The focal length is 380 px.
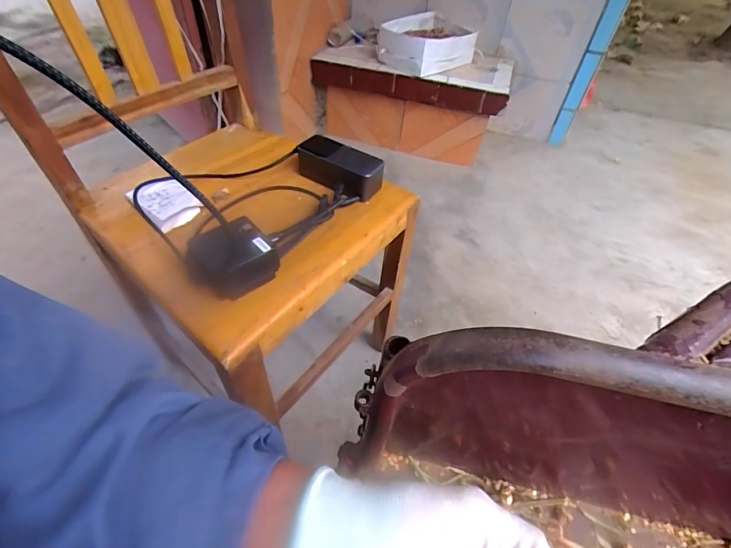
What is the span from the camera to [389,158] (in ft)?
4.867

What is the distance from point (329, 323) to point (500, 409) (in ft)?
2.084

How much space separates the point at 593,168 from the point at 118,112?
1.553 m

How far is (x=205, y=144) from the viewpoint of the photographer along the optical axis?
69.2 centimetres

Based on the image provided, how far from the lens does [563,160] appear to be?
4.840 feet

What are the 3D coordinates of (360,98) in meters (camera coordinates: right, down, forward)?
(-0.019, -0.645, 1.393)

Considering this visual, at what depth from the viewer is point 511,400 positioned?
1.082 ft

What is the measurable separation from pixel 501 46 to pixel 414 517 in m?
1.592

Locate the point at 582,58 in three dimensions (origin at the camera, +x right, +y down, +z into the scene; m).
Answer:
(0.771, -0.764, 1.347)

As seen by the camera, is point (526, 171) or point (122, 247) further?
point (526, 171)

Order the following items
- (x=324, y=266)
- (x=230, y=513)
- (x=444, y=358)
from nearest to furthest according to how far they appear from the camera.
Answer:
(x=444, y=358) < (x=230, y=513) < (x=324, y=266)

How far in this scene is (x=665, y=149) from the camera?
5.231ft

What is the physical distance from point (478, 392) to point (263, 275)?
10.59 inches

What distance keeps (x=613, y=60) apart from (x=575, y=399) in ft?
8.280

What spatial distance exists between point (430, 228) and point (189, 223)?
0.863 m

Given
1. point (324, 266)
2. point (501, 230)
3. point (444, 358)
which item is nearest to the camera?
point (444, 358)

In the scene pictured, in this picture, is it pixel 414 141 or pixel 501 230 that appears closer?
pixel 501 230

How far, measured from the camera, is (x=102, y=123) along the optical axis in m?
0.516

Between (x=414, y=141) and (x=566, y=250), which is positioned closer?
(x=566, y=250)

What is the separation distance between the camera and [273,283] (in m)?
0.462

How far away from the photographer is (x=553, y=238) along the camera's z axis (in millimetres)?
1259

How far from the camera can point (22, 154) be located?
55.78 inches

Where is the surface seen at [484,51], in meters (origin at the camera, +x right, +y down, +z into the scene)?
(0.431, -0.808, 1.377)
